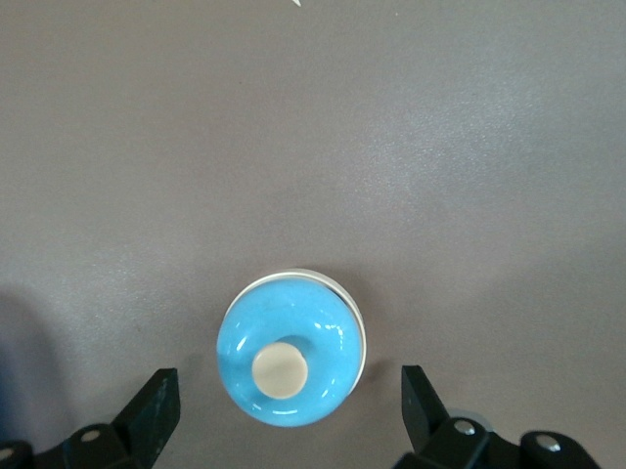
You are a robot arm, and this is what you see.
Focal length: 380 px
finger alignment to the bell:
right: 0 cm and up: 2 cm
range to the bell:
14 cm
